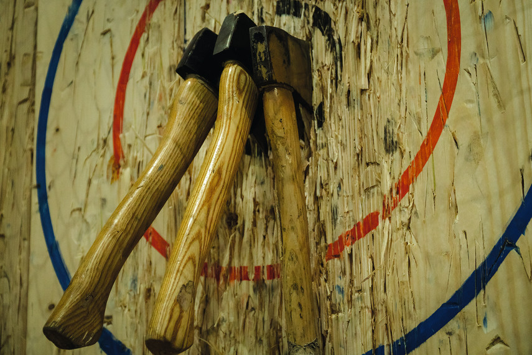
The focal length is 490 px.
> Can you tell me which is farther away, the axe at [208, 192] or the black axe head at [201, 59]?
the black axe head
> Distance from the black axe head at [201, 59] to the axe at [208, 192]? Report lengths in mm.
175 millimeters
> Give me the depth of the metal axe head wedge at [282, 61]. Report lengths in mm.
550 millimeters
> How much distance separates the camera from point [527, 256]? Report lengths in mm.
510 millimeters
> Estimate depth: point [519, 298]. Report lengths in mm.
508 millimeters
